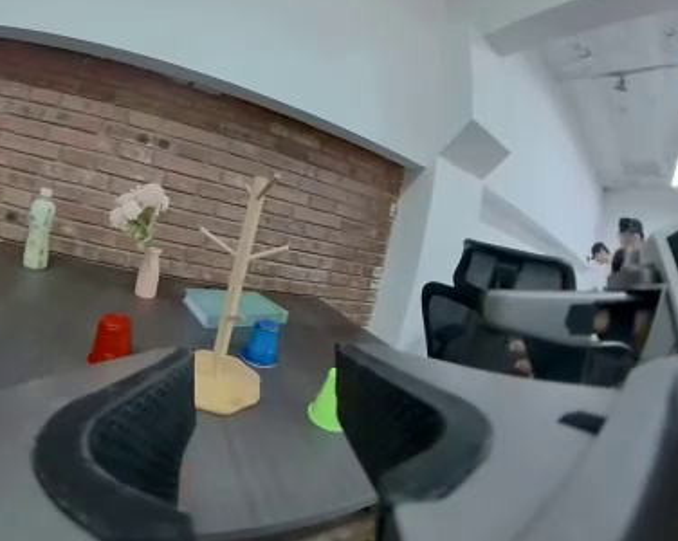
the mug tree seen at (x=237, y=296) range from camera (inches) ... 15.4
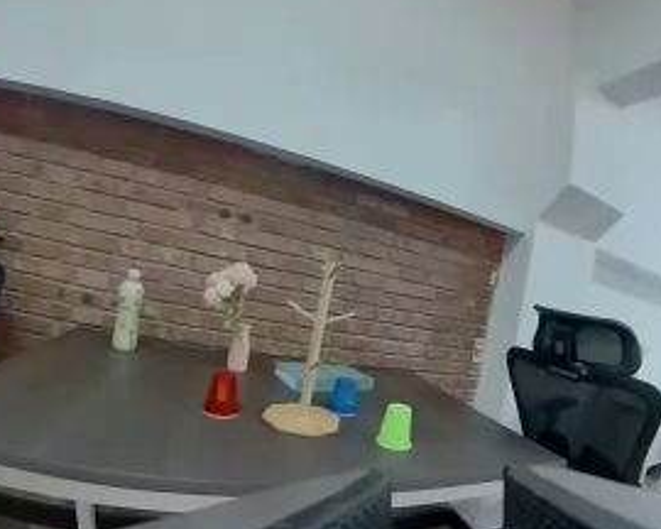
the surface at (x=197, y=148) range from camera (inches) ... 49.1
